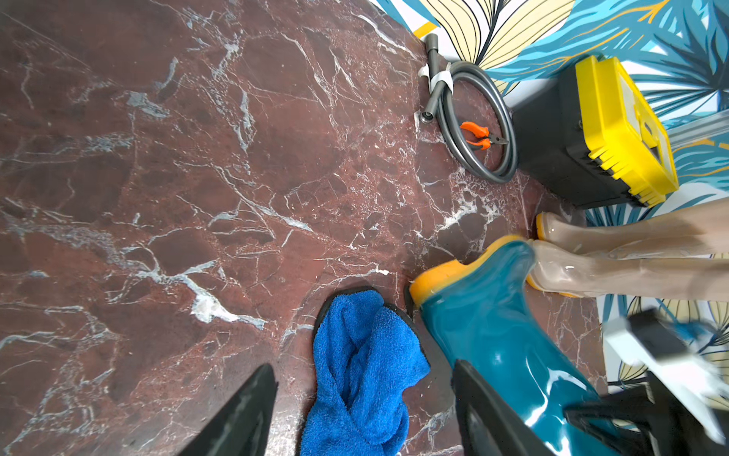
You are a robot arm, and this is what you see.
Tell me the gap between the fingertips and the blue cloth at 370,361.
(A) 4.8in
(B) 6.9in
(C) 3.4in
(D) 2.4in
B
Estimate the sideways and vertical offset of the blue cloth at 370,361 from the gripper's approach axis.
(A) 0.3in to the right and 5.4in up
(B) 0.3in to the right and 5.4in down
B
